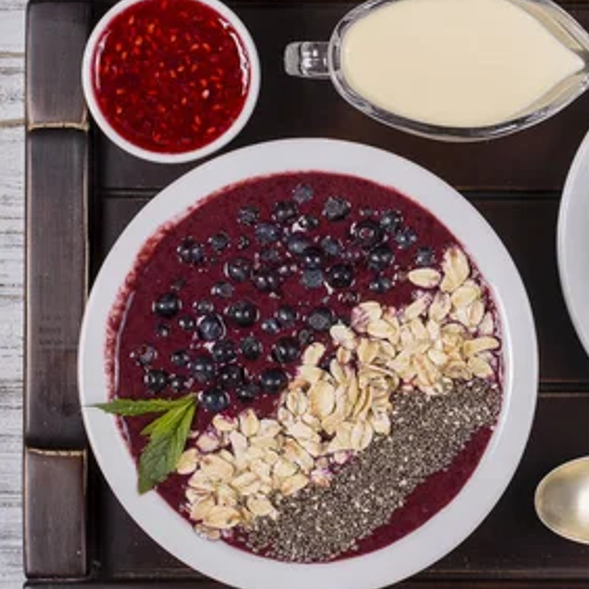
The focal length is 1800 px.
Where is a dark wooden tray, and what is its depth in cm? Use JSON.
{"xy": [575, 404], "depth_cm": 63.5}
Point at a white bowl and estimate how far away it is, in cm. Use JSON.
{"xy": [443, 519], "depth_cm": 61.3}
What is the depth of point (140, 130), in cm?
61.7
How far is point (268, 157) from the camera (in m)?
0.609
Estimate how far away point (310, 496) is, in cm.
61.6
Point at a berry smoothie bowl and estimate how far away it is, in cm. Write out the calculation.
Pixel: (310, 370)
Endpoints: (97, 454), (523, 287)
Span in pixels = √((523 - 97)² + (454 - 287)²) = 458 px
Real span ≈ 15.6 cm
Distance = focal length × real span / span in pixels = 1800 × 15.6 / 458 = 61.3 cm
